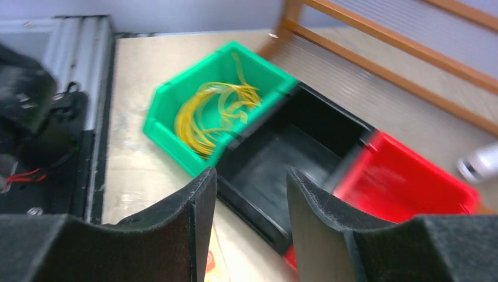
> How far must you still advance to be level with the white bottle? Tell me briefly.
11.0 cm more.
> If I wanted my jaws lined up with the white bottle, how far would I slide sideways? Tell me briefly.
Best guess: 30.7 cm right.
